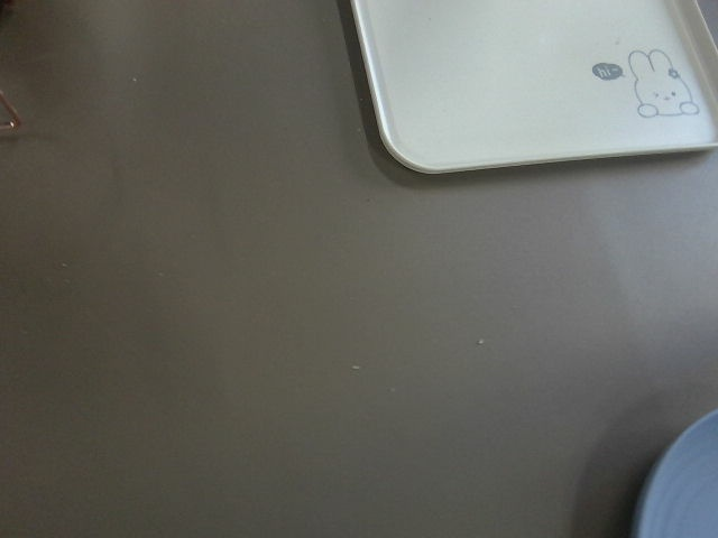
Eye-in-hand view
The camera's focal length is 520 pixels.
<question>is pixel [275, 144] further away than 27 cm from cam</question>
<answer>Yes.</answer>
<question>is pixel [561, 382] further away than 70 cm from cam</question>
<answer>No.</answer>
<question>is pixel [284, 336] further away than 60 cm from cam</question>
<answer>No.</answer>
<question>is pixel [109, 26] further away than 52 cm from cam</question>
<answer>No.</answer>
<question>is pixel [678, 266] further away than 15 cm from cam</question>
<answer>Yes.</answer>
